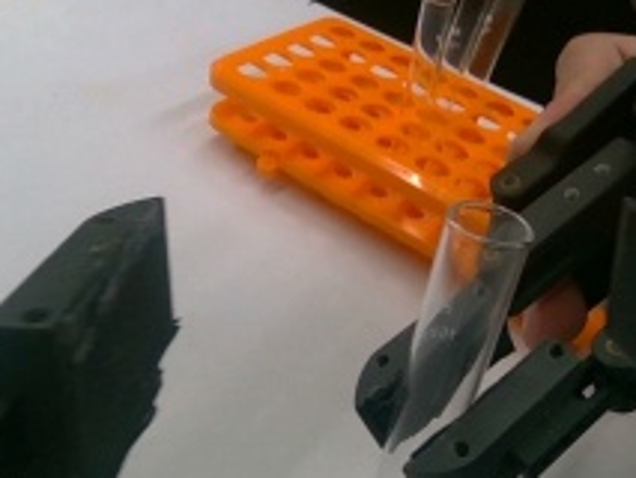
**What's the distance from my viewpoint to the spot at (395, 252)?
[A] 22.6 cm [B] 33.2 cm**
[B] 33.2 cm

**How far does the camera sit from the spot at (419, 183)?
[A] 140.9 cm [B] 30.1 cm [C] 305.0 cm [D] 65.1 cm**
[B] 30.1 cm

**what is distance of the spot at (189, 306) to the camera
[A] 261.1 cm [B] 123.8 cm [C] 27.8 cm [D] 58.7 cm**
[C] 27.8 cm

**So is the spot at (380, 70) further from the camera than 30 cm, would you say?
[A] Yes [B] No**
[A] Yes

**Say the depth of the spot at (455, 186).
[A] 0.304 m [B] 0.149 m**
[A] 0.304 m

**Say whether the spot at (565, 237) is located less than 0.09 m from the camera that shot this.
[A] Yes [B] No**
[B] No

